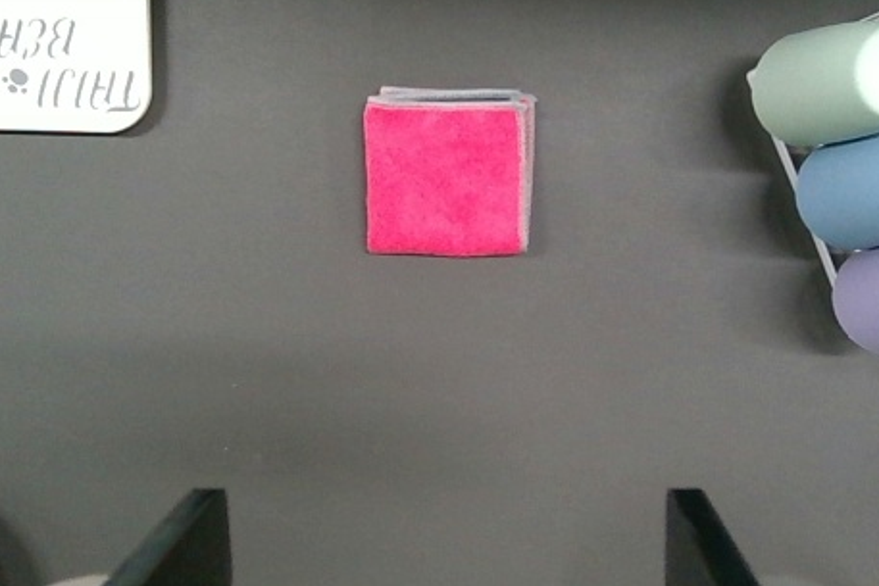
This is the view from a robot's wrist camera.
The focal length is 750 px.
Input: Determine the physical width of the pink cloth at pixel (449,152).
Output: approx. 4.7 inches
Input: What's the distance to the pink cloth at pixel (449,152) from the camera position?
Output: approx. 21.5 inches
